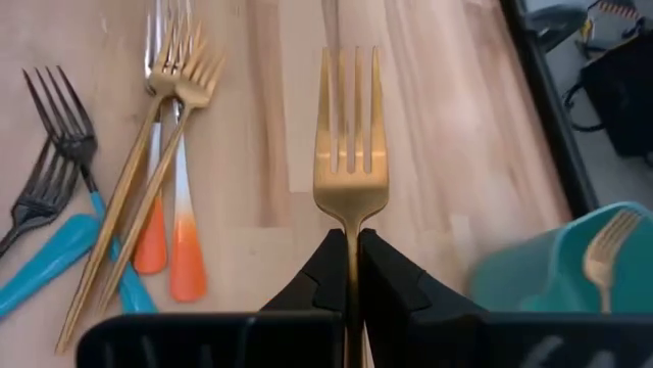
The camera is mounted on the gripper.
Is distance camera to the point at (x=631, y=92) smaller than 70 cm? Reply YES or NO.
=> NO
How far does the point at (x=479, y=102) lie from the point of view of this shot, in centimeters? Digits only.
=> 34.4
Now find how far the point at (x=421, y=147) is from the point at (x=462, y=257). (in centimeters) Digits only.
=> 9.9
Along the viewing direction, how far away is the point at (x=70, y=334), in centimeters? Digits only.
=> 17.1
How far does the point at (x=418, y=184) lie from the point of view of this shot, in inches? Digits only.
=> 11.1
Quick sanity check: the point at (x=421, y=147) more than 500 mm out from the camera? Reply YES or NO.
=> NO
